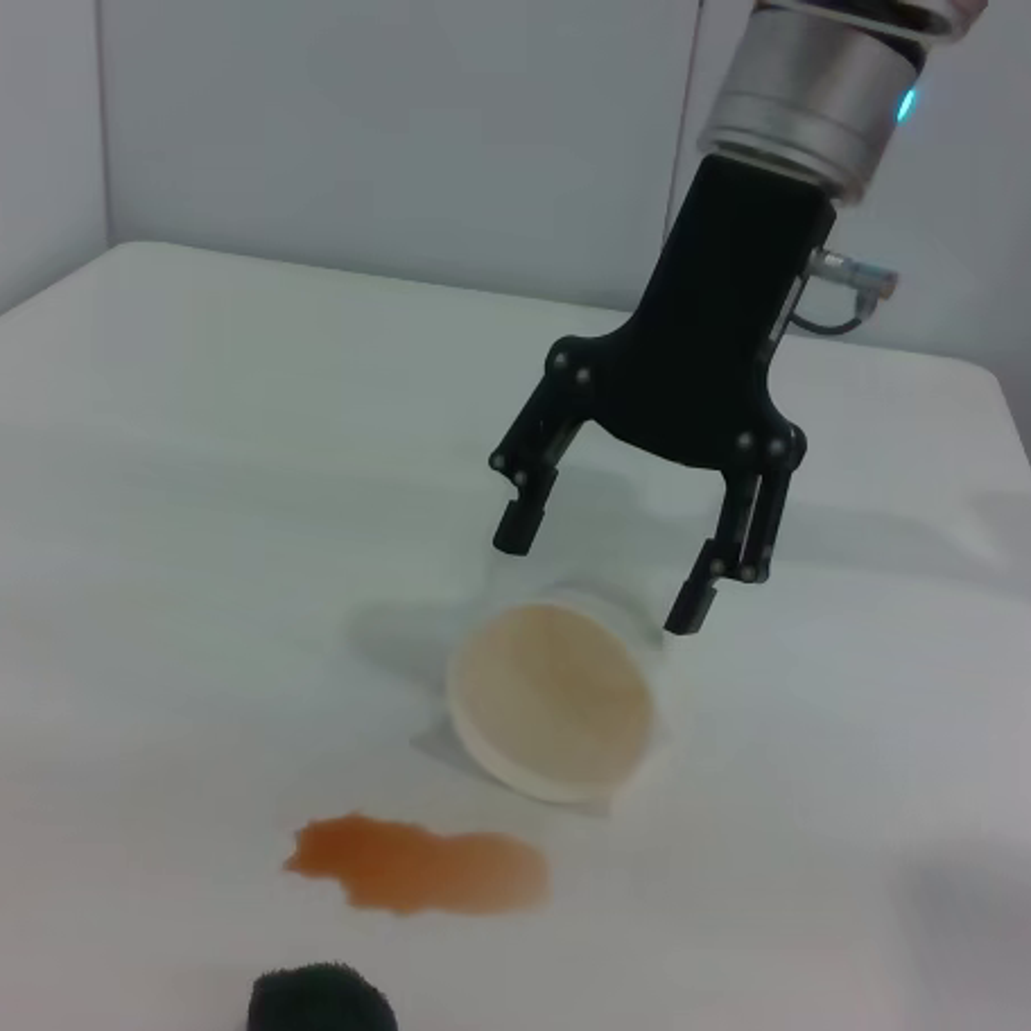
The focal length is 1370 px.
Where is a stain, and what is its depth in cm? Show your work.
Location: (401, 869)
Edges: (296, 851), (547, 888)
Size in pixels = sqrt((547 - 296)^2 + (888 - 851)^2) = 254 px
Actual size ≈ 7.9 cm
Depth = focal length * actual size / size in pixels = 1370 * 7.9 / 254 = 42.6 cm
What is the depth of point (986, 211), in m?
0.863
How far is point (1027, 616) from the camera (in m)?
0.613
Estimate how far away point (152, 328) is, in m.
0.827
